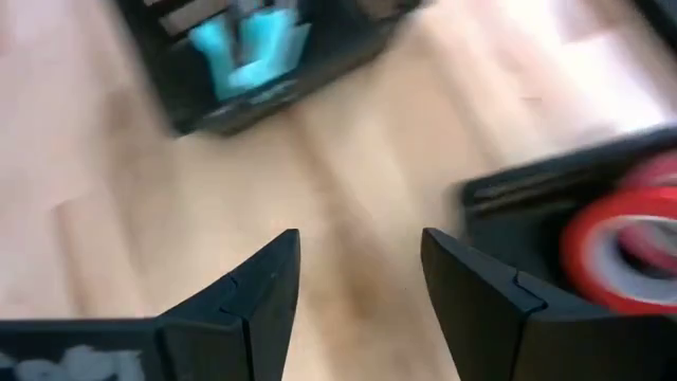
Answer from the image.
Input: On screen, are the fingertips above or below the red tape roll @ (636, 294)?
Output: above
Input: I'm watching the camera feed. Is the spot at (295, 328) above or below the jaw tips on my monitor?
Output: below
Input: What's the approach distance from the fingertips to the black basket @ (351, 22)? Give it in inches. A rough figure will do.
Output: 7
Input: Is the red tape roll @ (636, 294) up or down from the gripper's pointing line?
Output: down
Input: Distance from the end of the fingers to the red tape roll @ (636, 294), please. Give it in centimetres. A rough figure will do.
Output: 15
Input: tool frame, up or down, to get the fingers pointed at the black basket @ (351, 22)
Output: up
